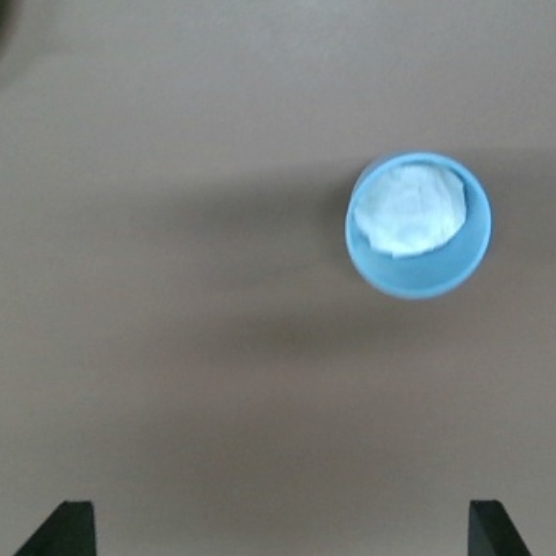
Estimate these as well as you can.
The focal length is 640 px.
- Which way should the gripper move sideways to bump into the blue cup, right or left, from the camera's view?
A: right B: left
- A
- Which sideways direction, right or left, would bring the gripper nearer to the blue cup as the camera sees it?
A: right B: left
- A
